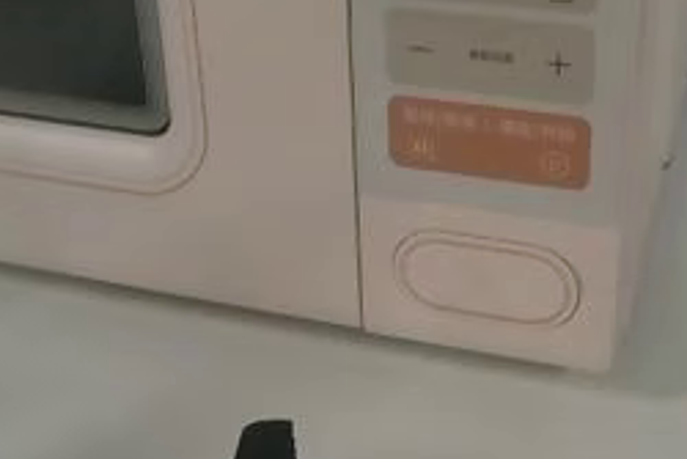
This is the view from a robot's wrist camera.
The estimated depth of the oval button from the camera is 32.7 cm.
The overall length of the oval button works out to 5.7 cm.
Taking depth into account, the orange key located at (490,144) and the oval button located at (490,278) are 4.6 cm apart.
